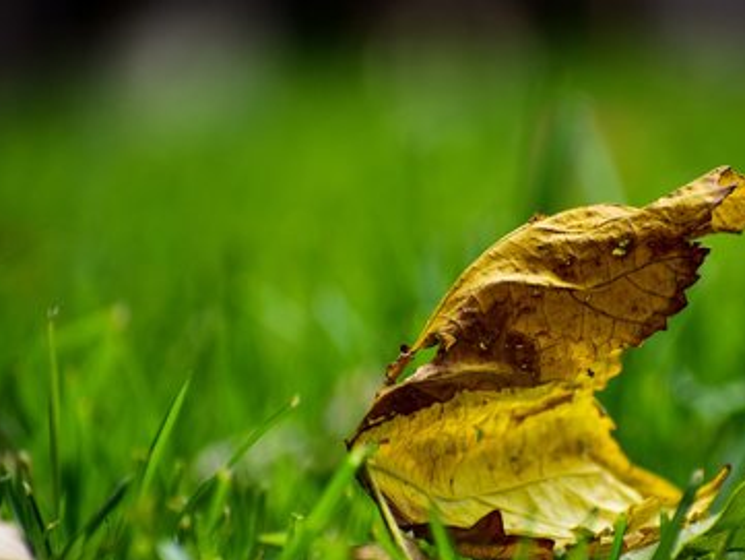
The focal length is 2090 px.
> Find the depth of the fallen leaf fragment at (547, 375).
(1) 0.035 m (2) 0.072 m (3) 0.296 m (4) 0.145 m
3
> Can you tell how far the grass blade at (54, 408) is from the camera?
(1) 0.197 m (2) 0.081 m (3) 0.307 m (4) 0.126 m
3
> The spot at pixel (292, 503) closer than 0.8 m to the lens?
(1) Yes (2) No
1
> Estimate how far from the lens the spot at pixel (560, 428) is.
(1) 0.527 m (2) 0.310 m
2
